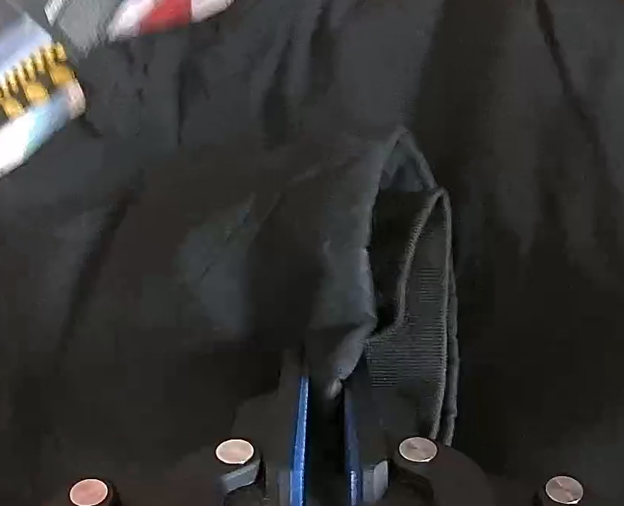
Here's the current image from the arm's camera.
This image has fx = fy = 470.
Prompt: What's the distance from my viewpoint to pixel column 573, row 442? [inches] Digits only.
Response: 3.9

Prompt: Estimate the distance from the camera to the jacket at column 591, row 187. [inches] Digits only.
Response: 4.9

Prompt: distance camera pixel column 107, row 35
[inches] Digits only.
Response: 18.2

Prompt: distance from camera to pixel column 589, row 226? [inches] Digits only.
Response: 4.7

